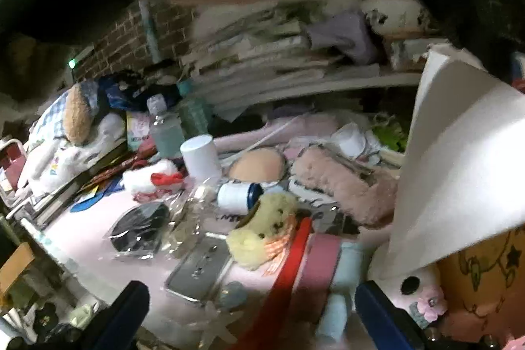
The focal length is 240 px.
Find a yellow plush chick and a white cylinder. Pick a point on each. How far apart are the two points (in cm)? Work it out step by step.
Yellow plush chick: pixel (261, 234), depth: about 17.3 cm
White cylinder: pixel (199, 151), depth: about 25.7 cm
Difference in the image plane: about 10.4 cm
Depth difference = 25.7 - 17.3 = 8.4 cm
Distance = sqrt(difference in the image plane^2 + depth difference^2) = sqrt(10.4^2 + 8.4^2) = 13.4 cm
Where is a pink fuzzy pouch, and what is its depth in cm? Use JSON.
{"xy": [367, 204], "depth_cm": 17.2}
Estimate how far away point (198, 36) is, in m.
0.425
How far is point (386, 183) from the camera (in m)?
0.174
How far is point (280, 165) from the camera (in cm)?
26.8
